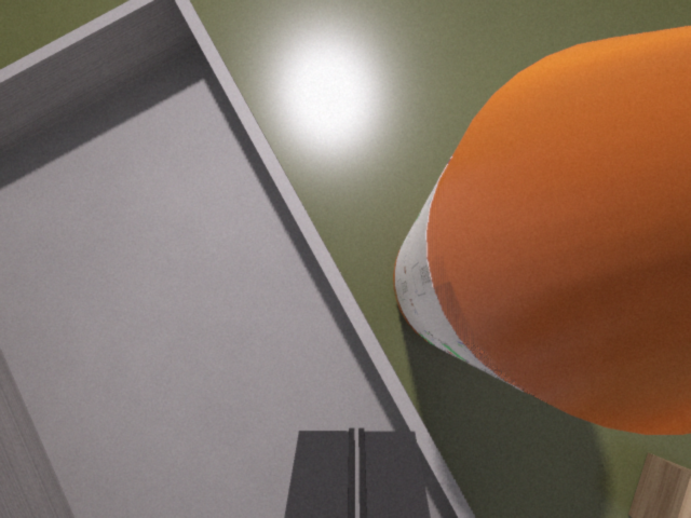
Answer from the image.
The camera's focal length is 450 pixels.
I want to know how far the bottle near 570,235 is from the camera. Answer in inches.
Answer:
2.2
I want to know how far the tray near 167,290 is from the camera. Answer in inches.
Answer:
8.4
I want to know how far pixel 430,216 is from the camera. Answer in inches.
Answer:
3.7
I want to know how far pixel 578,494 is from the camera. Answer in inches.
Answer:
7.8
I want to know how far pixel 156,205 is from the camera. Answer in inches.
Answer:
8.6
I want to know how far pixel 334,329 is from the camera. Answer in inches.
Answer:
8.2
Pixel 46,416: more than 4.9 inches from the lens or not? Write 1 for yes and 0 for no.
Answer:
1
